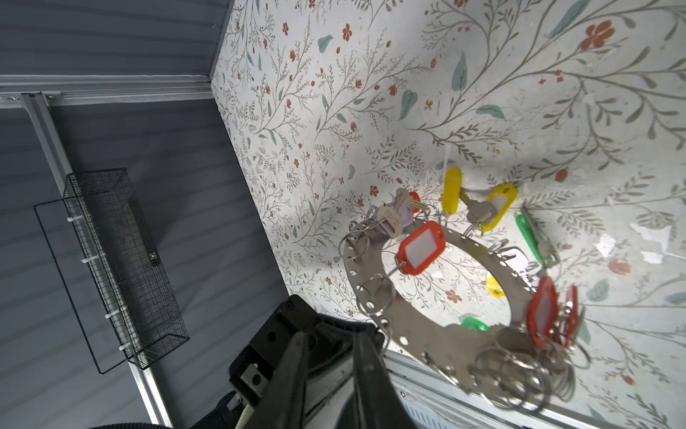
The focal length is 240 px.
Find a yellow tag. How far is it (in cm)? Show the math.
Location: (453, 177)
Endpoints: (449, 215), (455, 167)
Size in the image = sqrt((455 - 449)^2 + (215 - 167)^2) = 48 px
Physical size: about 5.1 cm
Distance from the camera = focal length * physical size / size in the image = 240 * 5.1 / 48 = 25.5 cm
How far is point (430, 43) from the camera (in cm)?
24.7
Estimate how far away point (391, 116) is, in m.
0.304
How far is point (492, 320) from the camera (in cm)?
28.5
